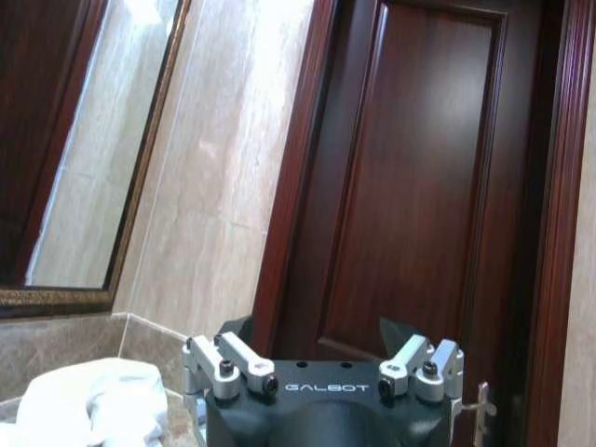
- the towel at pixel (85, 410) camera range: 0.560 m
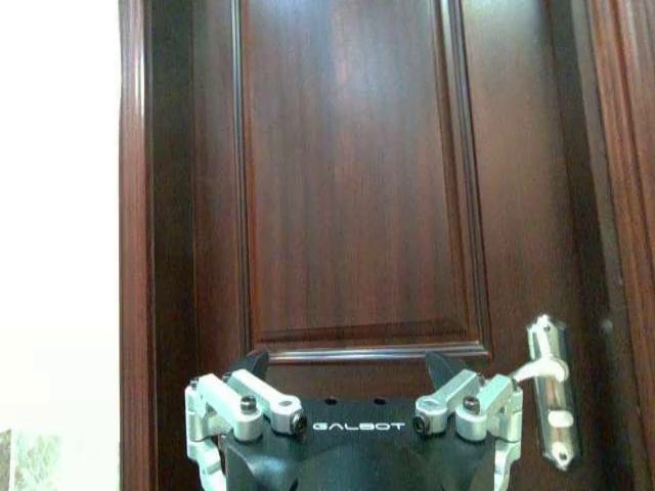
- the silver door handle at pixel (548, 389) camera range: 0.410 m
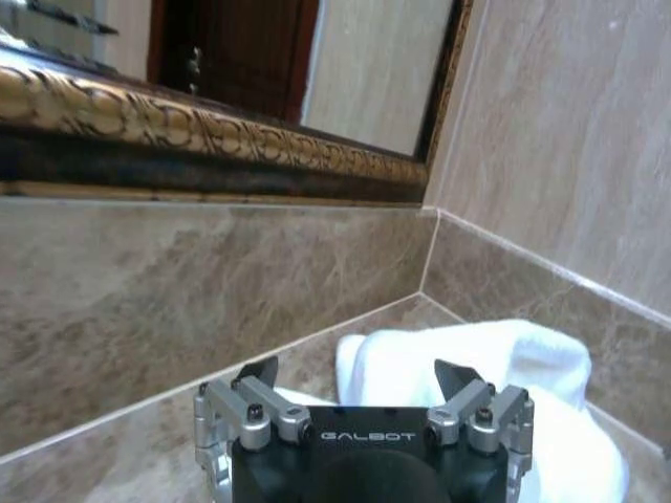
- the point at (66, 152) camera range: 0.184 m
